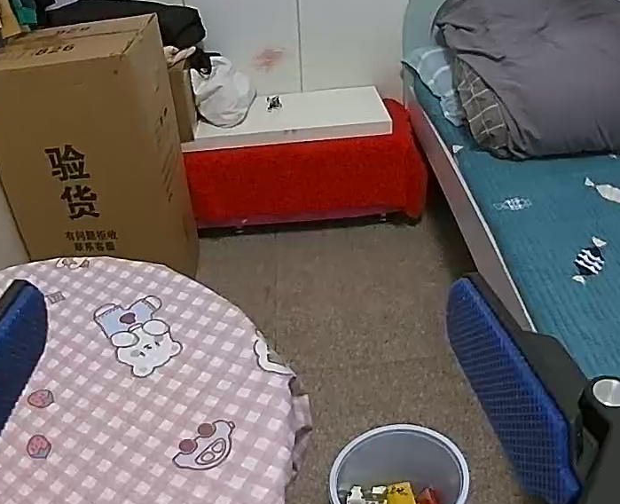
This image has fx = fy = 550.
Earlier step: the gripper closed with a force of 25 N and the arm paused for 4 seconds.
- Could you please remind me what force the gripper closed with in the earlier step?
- 25 N
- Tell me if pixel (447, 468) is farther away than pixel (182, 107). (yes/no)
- no
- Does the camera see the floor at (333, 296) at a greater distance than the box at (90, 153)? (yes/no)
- yes
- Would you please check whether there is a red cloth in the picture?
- Yes, there is.
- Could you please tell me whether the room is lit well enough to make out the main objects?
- Yes, the lighting is even and bright enough to see the main objects clearly.
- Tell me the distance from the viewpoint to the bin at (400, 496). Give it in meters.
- 0.99 m
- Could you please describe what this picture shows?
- It shows a room with a bed, a large cardboard box, a low red-covered piece of furniture, a round pink checked cloth and a bin with some items inside.
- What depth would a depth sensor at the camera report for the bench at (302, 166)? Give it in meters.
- 1.69 m
